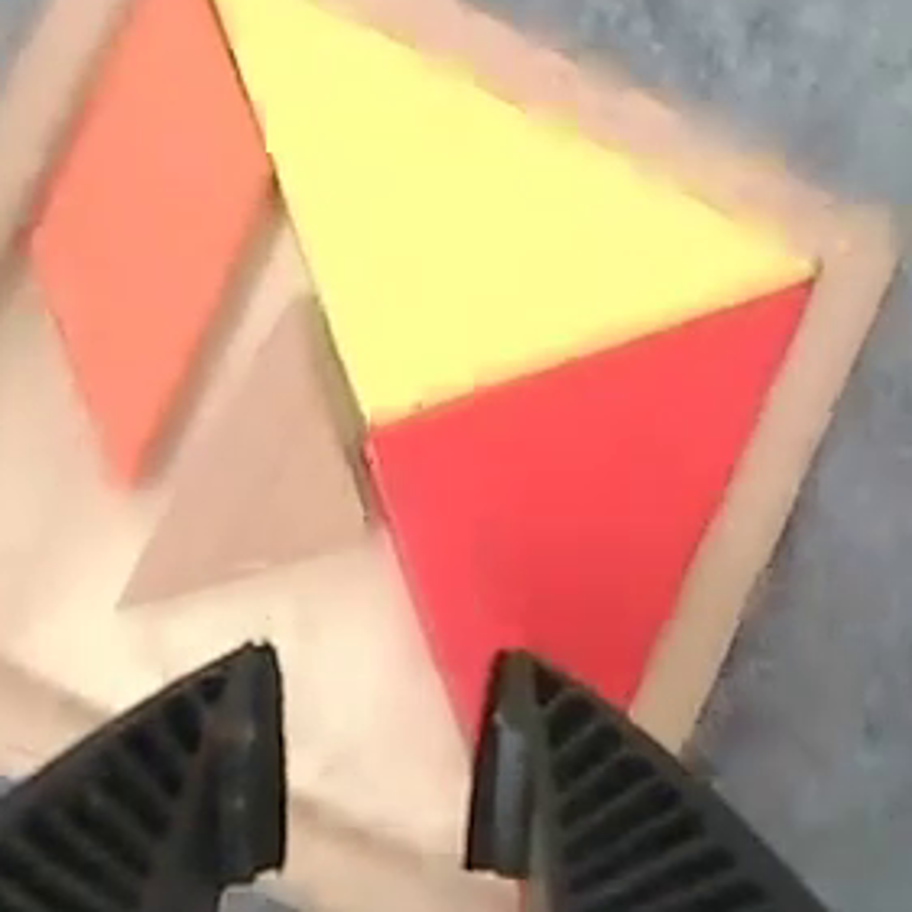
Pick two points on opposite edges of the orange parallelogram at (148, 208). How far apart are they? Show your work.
Actual size: about 2.7 cm
Edge pixels: (57, 167), (249, 255)
Size in pixels = sqrt((249 - 57)^2 + (255 - 167)^2) = 211 px
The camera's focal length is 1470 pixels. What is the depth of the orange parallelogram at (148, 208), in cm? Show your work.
Depth = focal length * actual size / size in pixels = 1470 * 2.7 / 211 = 18.8 cm
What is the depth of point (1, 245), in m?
0.193
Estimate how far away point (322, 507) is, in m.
0.199
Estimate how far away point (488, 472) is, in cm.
19.8
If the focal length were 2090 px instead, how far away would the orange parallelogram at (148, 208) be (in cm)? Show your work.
Depth = focal length * actual size / size in pixels = 2090 * 2.7 / 211 = 26.7 cm
